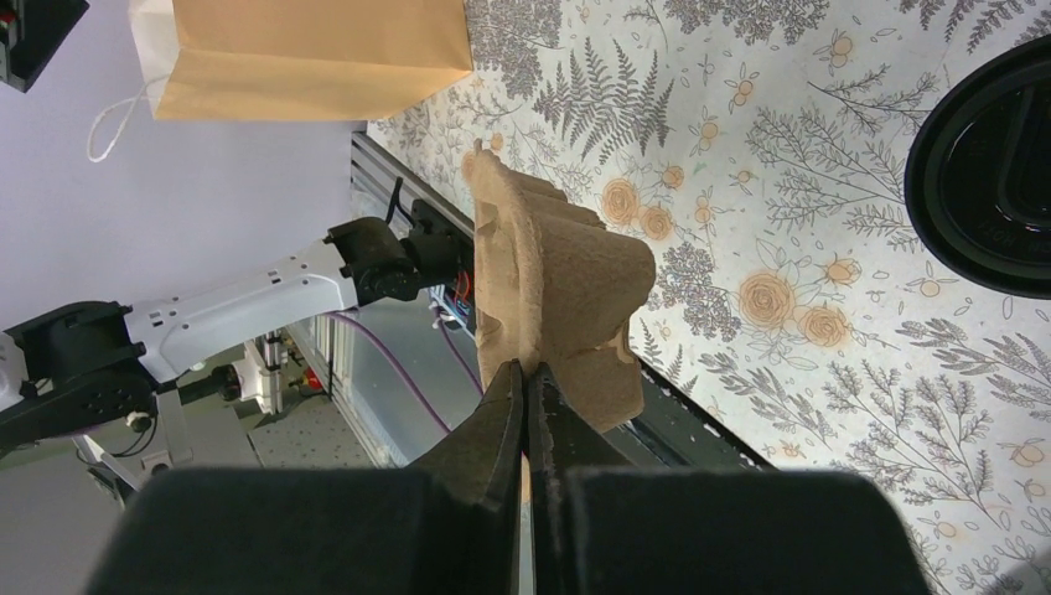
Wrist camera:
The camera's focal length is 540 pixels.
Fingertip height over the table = 10.8 in.
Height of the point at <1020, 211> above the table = 4.7 in.
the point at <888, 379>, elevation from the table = 0.0 in.
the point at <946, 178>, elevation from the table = 4.7 in.
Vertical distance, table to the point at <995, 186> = 4.7 in.
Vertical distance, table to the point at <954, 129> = 4.8 in.
